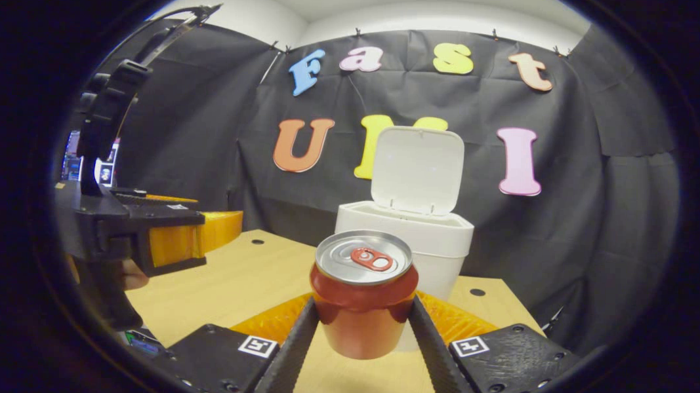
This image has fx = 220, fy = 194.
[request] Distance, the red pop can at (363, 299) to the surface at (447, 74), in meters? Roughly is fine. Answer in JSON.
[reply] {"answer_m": 1.00}
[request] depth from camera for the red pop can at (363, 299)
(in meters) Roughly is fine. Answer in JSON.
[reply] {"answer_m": 0.09}
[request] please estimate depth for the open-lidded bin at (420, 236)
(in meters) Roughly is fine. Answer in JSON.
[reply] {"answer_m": 0.25}
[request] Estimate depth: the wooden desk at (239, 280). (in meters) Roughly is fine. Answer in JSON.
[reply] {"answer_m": 0.49}
